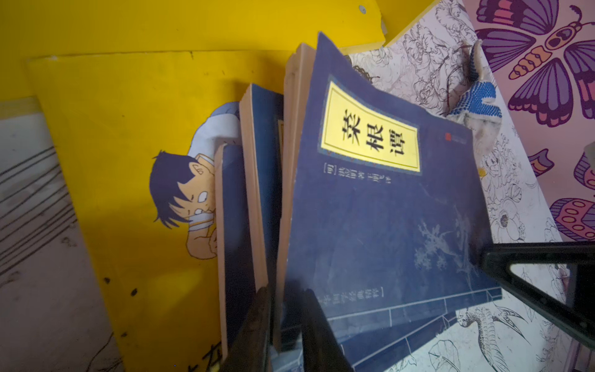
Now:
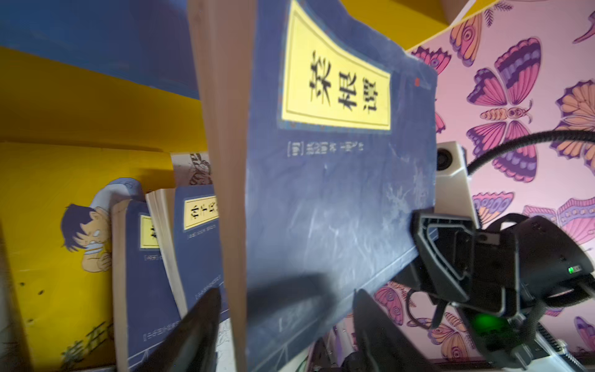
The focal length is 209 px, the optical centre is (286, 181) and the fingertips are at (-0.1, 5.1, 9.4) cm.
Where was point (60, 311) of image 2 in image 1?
[163, 320]
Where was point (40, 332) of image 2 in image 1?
[138, 353]
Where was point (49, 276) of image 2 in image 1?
[142, 268]
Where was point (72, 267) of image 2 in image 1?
[174, 252]
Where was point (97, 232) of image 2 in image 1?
[203, 195]
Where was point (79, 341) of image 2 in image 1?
[194, 367]
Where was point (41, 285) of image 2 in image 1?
[132, 281]
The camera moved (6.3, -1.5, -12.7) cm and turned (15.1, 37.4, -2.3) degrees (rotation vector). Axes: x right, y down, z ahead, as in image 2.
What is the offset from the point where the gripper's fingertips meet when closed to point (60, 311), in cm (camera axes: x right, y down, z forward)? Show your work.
In image 1: (163, 320)
Lens distortion: small
With the camera's turn undone = (163, 320) rotated by (-15.1, -37.4, 2.3) degrees = (-612, 871)
Parallax in x = -612 - 60 = -672 px
Pixels from centre = -612 - 286 = -898 px
Depth = (focal length * move right - pixels from centre * move ahead) / parallax = (209 * 6.3 - (-898) * (-12.7)) / (-672) = (1316.7 - 11404.6) / (-672) = -10087.9 / (-672) = 15.0 cm
Right of the camera: about -16.3 cm
Down from the camera: about 8.8 cm
From the fingertips = (right, down, depth) - fingertips = (-16.3, 8.8, 15.0) - (-0.1, 5.1, 9.4) = (-16.2, 3.7, 5.6) cm
Is that point where the fingertips would close? no
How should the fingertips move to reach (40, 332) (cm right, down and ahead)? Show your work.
In image 1: (138, 353)
Lens distortion: small
With the camera's turn undone = (138, 353) rotated by (-15.1, -37.4, 2.3) degrees = (-1513, 1677)
Parallax in x = -1513 - 40 = -1553 px
Pixels from centre = -1513 - 286 = -1799 px
Depth = (focal length * move right - pixels from centre * move ahead) / parallax = (209 * 6.3 - (-1799) * (-12.7)) / (-1553) = (1316.7 - 22847.3) / (-1553) = -21530.6 / (-1553) = 13.9 cm
Right of the camera: about -16.4 cm
Down from the camera: about 9.6 cm
From the fingertips = (right, down, depth) - fingertips = (-16.4, 9.6, 13.9) - (-0.1, 5.1, 9.4) = (-16.3, 4.5, 4.5) cm
Is that point where the fingertips would close? no
